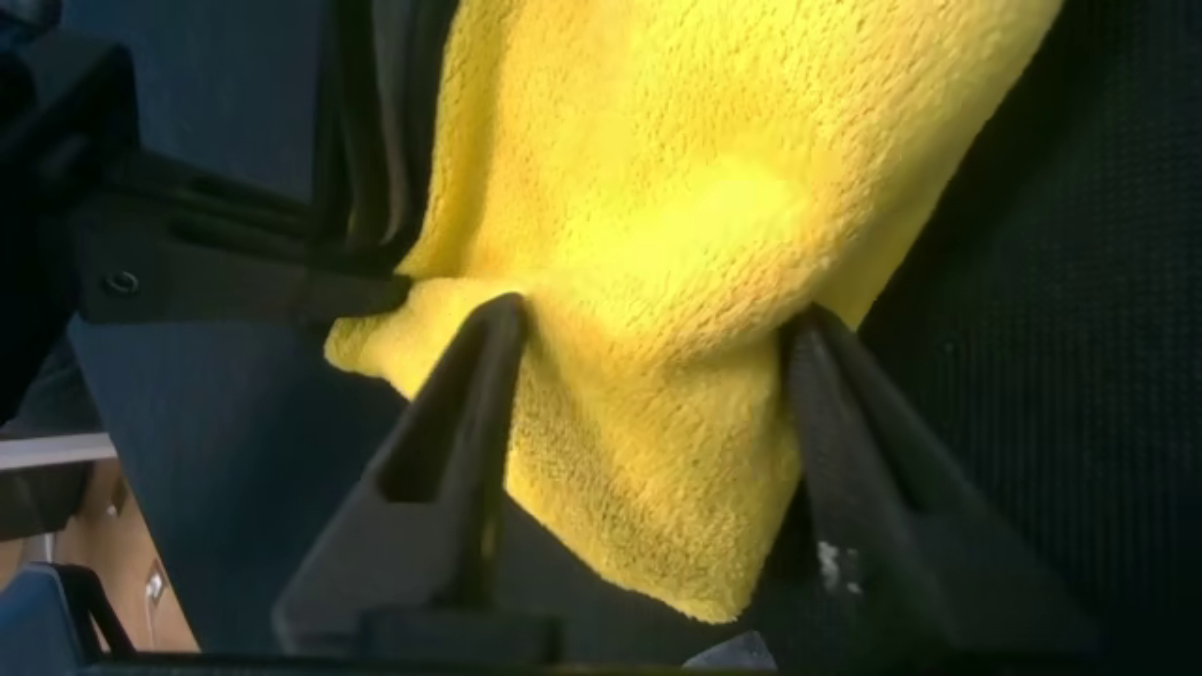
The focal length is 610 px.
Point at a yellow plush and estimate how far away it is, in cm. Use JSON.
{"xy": [695, 245], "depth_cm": 12.2}
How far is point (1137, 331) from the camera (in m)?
0.101
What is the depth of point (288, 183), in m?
0.250
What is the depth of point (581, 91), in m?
0.152
